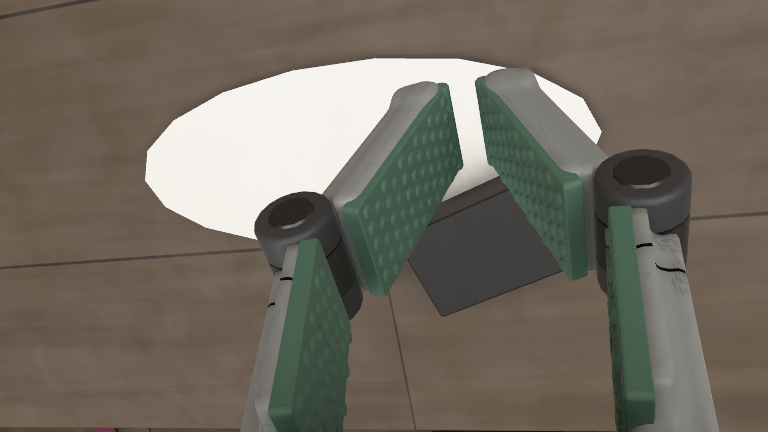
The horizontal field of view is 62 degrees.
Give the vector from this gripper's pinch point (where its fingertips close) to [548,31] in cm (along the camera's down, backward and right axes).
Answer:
(-8.3, -20.0, 7.0)

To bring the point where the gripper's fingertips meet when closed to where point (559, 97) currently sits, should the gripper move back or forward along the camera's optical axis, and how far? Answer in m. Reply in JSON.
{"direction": "forward", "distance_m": 0.209}

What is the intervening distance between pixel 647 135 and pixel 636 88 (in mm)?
28

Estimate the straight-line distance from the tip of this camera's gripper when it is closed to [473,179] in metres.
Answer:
0.242

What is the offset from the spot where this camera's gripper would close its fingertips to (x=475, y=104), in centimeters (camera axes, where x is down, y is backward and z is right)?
(-4.6, -22.1, 3.3)

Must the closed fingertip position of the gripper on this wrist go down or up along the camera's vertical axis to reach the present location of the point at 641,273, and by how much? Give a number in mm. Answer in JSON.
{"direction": "down", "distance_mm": 27}

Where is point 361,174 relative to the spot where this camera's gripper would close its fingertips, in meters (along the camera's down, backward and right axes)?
(0.010, 0.026, -0.025)

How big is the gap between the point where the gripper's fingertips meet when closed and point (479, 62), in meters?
0.228

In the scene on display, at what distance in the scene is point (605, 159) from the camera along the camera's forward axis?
4.63 inches

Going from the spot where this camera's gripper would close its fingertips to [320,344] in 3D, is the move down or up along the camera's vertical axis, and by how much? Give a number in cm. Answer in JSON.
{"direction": "down", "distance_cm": 4.0}

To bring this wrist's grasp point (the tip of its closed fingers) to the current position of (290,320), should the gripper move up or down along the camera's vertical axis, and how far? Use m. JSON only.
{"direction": "down", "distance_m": 0.035}

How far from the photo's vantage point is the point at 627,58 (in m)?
0.353

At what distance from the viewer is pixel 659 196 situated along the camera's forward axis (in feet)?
0.342

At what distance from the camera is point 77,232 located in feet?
1.578

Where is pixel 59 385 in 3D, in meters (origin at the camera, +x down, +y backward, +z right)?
(0.145, -0.551, -0.277)

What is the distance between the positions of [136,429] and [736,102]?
1.655 meters

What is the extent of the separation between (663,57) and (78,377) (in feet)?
1.649

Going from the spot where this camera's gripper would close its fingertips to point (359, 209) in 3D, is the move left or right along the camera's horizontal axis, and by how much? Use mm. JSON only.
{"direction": "left", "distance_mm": 25}

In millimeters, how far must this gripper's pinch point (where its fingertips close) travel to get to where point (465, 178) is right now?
242

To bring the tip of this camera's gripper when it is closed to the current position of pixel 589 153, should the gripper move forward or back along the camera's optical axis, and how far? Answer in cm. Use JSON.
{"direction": "back", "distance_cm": 3.7}
